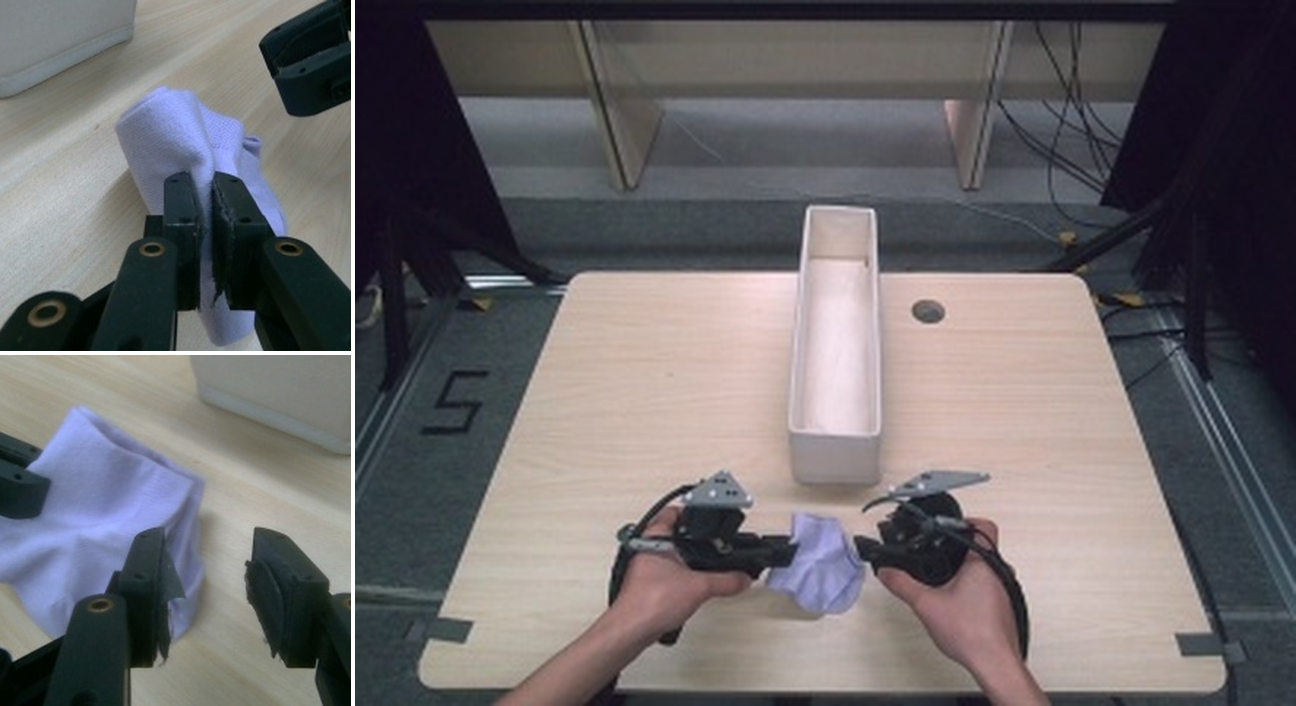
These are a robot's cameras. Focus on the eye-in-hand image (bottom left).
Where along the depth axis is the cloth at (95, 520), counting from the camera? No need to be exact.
approximately 14 cm
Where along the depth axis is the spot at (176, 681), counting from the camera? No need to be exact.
approximately 14 cm
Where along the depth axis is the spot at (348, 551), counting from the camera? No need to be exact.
approximately 14 cm
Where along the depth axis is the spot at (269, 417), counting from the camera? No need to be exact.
approximately 17 cm
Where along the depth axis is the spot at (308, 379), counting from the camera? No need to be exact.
approximately 14 cm
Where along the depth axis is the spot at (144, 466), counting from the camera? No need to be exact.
approximately 12 cm
